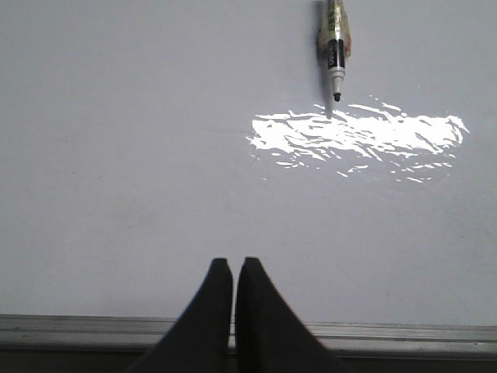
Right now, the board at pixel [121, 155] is 233 mm from the gripper tips.
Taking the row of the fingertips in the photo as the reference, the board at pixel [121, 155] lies above it.
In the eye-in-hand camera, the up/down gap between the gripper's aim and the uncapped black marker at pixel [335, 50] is 48 mm up.
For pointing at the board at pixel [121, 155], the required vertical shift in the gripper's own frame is down.
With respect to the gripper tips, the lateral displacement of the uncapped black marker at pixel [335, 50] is 89 mm to the right.
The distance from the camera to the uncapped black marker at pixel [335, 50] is 346 mm.
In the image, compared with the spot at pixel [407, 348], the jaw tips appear higher.
